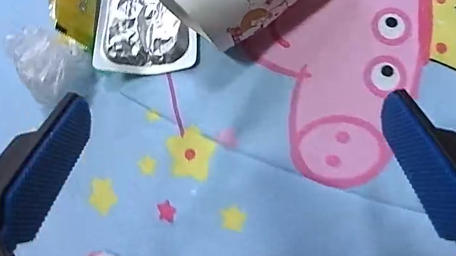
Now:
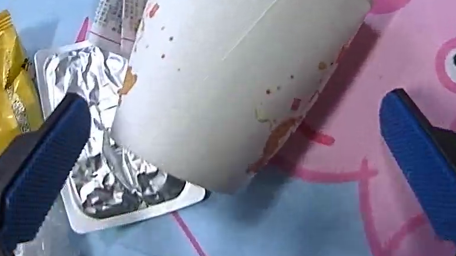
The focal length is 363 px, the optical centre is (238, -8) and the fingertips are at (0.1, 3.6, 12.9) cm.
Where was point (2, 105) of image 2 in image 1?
out of view
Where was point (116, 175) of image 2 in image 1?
[140, 36]
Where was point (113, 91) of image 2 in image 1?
out of view
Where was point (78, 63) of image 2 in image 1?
out of view
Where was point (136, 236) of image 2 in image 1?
[133, 86]
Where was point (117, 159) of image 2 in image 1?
[145, 26]
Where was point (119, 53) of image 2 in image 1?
out of view
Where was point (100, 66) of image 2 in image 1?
out of view
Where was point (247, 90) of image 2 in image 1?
out of view
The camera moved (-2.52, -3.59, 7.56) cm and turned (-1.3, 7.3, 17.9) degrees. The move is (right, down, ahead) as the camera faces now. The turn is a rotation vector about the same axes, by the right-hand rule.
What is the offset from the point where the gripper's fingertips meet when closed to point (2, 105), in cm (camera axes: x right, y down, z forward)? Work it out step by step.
Match in image 1: out of view, so can't triangulate
Depth ≈ 16.8 cm
Right of the camera ≈ -13.5 cm
Down from the camera ≈ 6.5 cm
From the fingertips = (right, down, depth) - fingertips = (-13.5, 6.5, 16.8) - (0.1, 3.6, 12.9) = (-13.6, 2.9, 3.9) cm
Would closing now pinch that exact spot? no
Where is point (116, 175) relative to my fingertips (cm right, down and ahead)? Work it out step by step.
Match in image 1: (140, 36)
Lens distortion: too large to triangulate
Depth ≈ 13.8 cm
Right of the camera ≈ -5.3 cm
Down from the camera ≈ 8.1 cm
From the fingertips = (right, down, depth) - fingertips = (-5.3, 8.1, 13.8) - (0.1, 3.6, 12.9) = (-5.4, 4.5, 0.9) cm
Would closing now pinch that exact spot? no
